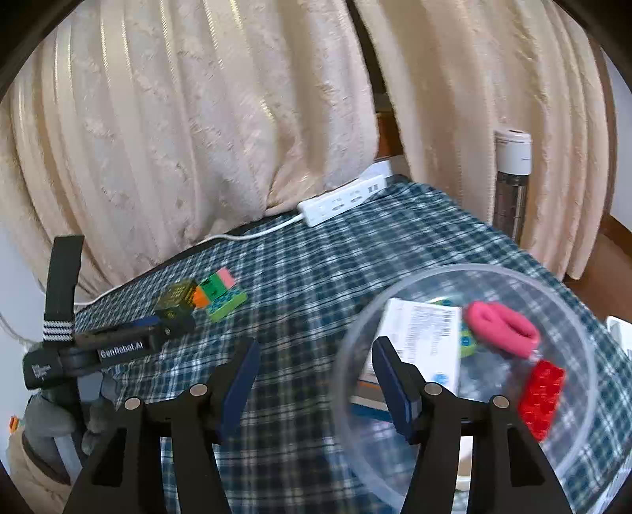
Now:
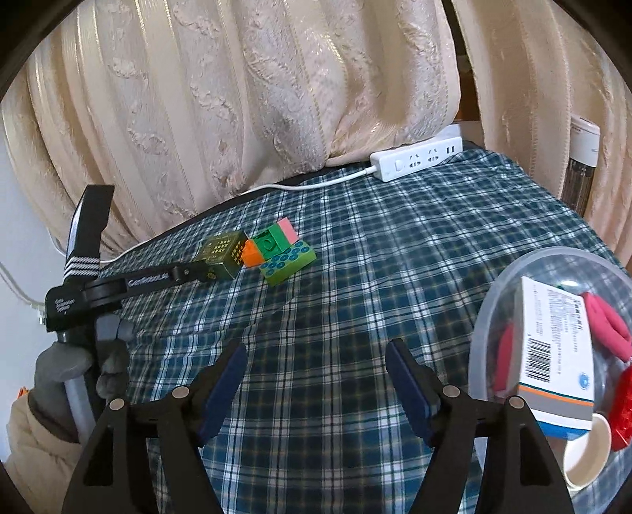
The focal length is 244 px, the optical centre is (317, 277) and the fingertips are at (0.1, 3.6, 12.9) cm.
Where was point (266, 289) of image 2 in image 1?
[210, 324]
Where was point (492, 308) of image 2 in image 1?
[359, 328]
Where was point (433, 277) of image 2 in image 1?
[330, 307]
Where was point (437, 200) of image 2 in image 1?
[351, 239]
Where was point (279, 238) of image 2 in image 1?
[218, 284]
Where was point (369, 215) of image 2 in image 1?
[292, 259]
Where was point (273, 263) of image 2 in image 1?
[215, 304]
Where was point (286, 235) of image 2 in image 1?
[224, 282]
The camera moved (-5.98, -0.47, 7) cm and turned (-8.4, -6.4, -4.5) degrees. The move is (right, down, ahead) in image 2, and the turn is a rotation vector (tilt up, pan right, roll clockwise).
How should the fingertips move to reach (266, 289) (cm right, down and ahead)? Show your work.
Match in image 1: (210, 324)
Lens distortion: too large to triangulate
Estimated depth ≈ 26.2 cm
Right of the camera ≈ -5.6 cm
Down from the camera ≈ 1.2 cm
Offset = (right, down, depth) − fingertips = (-5.6, 1.2, 26.2) − (0.1, 3.6, 12.9) = (-5.7, -2.4, 13.3) cm
If I closed now, would that point be between the fingertips? no
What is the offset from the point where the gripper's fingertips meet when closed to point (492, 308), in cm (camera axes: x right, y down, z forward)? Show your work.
Match in image 1: (359, 328)
Lens distortion: too large to triangulate
Estimated depth ≈ 12.8 cm
Right of the camera ≈ 11.4 cm
Down from the camera ≈ 2.0 cm
Offset = (right, down, depth) − fingertips = (11.4, 2.0, 12.8) − (0.1, 3.6, 12.9) = (11.3, -1.6, -0.1) cm
If I closed now, would that point be between the fingertips? no
